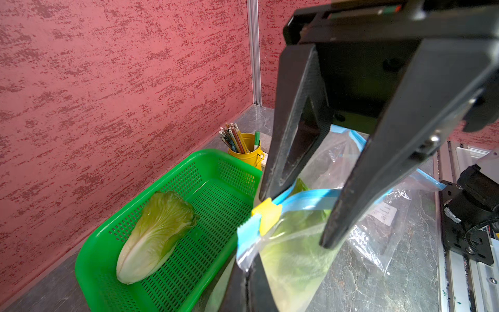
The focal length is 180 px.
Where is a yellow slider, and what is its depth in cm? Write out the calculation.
Position in the image: (267, 208)
Edges: (257, 206), (275, 223)
Span in pixels = √((275 - 257)² + (223 - 206)²) = 25 px
True span ≈ 1.2 cm
Distance from the camera = focal length × true span / span in pixels = 180 × 1.2 / 25 = 8.6 cm
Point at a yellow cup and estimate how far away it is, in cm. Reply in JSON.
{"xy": [253, 158], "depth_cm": 49.1}
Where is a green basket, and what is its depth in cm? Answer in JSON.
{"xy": [212, 179], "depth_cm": 56.3}
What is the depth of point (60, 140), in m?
0.380
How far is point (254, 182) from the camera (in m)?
0.464
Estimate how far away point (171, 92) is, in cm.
55.5
